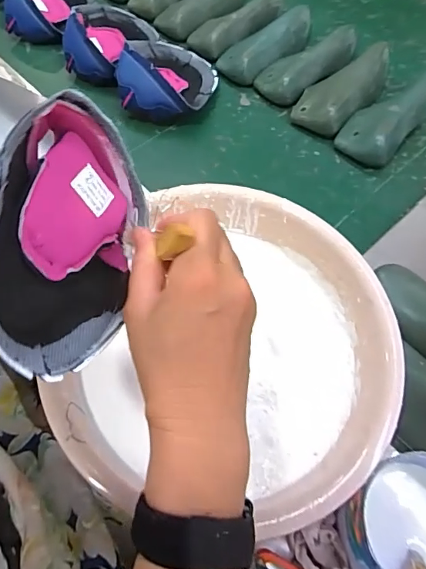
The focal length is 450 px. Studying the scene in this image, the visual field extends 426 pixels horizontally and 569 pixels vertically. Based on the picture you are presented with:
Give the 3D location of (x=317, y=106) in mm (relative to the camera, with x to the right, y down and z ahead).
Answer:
(163, -293, 720)

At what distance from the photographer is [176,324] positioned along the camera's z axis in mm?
251

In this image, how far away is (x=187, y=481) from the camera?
23.8cm

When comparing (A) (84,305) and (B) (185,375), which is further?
(A) (84,305)

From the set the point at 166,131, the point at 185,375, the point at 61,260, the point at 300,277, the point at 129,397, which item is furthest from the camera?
the point at 166,131

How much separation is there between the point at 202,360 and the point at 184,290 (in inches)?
1.50

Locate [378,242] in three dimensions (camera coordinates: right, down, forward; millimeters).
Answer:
(210, -63, 627)

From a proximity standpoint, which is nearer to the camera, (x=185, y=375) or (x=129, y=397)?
(x=185, y=375)

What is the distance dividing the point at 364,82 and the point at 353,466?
1.926 feet

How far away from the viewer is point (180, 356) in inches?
9.90

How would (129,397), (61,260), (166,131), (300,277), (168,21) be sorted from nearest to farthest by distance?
(61,260), (129,397), (300,277), (166,131), (168,21)

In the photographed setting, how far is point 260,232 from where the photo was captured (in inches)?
20.02

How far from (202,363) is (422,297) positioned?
364mm

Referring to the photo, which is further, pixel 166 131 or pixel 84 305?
pixel 166 131

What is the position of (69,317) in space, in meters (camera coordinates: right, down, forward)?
(-0.097, 0.019, 0.296)

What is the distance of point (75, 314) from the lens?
301mm

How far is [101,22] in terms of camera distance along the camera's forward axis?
2.587 ft

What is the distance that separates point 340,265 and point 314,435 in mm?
155

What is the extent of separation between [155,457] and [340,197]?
1.742 feet

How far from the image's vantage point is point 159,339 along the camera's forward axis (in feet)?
0.835

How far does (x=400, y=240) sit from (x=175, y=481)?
493 mm

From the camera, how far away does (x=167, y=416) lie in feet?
0.817

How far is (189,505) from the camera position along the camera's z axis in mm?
235
